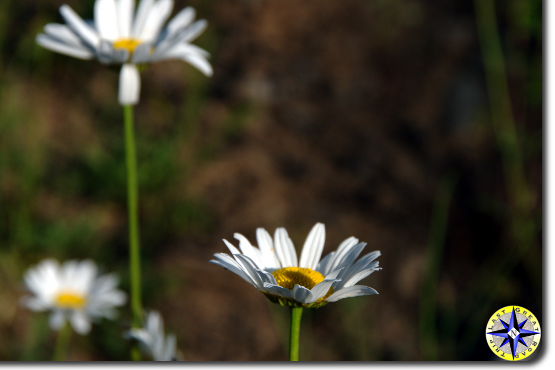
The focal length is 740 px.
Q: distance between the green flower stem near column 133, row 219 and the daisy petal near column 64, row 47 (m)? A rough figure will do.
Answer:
0.05 meters
